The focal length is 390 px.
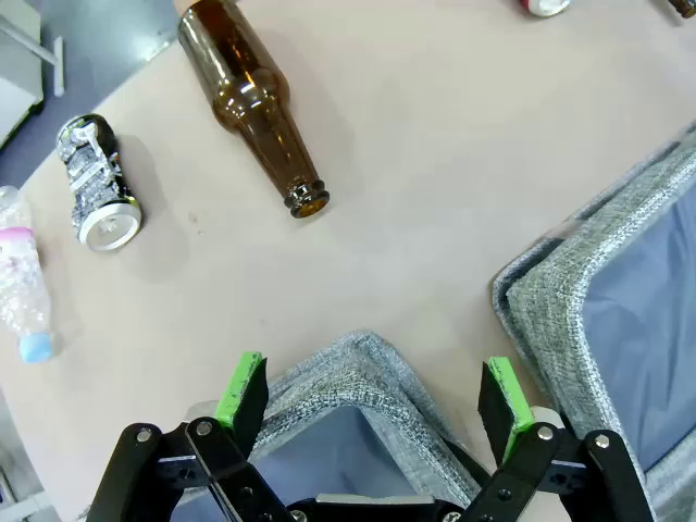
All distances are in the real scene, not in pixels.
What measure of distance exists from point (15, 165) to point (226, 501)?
205.2 centimetres

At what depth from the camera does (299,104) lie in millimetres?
270

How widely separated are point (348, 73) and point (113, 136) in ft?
0.654

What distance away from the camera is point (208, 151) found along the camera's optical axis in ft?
0.914

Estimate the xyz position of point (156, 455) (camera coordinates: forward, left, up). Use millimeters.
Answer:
(85, 49, -48)

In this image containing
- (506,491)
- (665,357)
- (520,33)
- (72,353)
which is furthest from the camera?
(72,353)

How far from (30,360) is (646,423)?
1.586 feet

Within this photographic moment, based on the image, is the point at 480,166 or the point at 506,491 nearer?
the point at 506,491

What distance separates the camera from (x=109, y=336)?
278 mm

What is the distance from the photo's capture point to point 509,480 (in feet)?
0.241

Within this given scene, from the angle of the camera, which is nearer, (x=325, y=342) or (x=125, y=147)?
(x=325, y=342)

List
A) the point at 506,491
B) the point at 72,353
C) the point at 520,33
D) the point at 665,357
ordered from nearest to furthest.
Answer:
1. the point at 506,491
2. the point at 665,357
3. the point at 520,33
4. the point at 72,353

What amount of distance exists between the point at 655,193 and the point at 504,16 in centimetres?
21.1

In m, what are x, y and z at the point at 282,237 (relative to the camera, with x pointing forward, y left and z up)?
(0.262, 0.044, 0.020)

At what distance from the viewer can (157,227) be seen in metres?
0.280

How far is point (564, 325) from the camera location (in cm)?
13.5

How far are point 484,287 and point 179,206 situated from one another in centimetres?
22.4

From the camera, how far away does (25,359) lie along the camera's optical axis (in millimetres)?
252

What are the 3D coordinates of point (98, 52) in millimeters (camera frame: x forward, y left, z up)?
(1291, 1086, 932)

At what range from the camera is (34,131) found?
4.327 ft

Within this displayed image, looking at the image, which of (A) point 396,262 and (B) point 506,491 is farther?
(A) point 396,262

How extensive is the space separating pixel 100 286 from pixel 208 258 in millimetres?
110

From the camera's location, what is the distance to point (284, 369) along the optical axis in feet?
0.831
